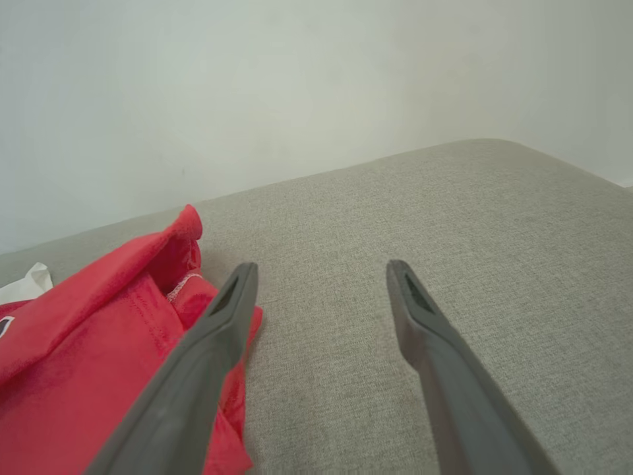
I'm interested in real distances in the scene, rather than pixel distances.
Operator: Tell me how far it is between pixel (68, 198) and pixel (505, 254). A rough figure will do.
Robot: 70cm.
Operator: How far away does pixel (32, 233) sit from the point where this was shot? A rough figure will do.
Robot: 63cm.
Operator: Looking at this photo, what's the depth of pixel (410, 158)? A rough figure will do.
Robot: 43cm.
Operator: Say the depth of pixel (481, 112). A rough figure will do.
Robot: 60cm.
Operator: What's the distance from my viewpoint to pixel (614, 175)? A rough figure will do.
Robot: 68cm.
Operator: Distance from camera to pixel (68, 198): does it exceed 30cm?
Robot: Yes.
